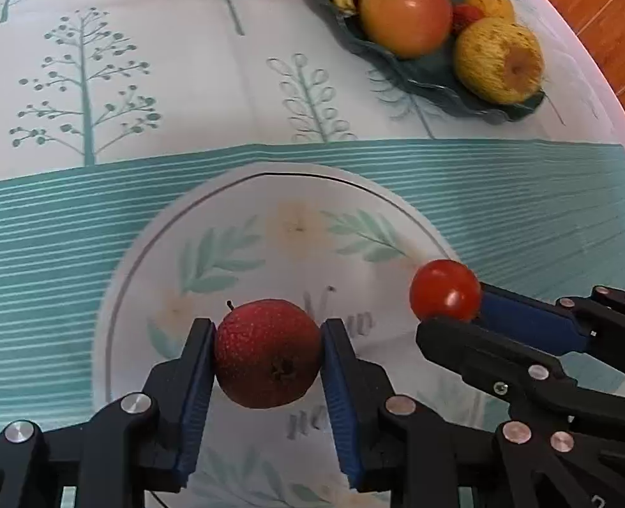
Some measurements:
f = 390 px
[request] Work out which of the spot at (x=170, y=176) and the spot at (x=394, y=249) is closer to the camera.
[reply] the spot at (x=170, y=176)
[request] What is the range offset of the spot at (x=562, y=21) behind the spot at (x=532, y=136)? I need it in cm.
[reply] 18.1 centimeters
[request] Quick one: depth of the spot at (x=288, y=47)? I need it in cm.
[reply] 22.7 centimeters
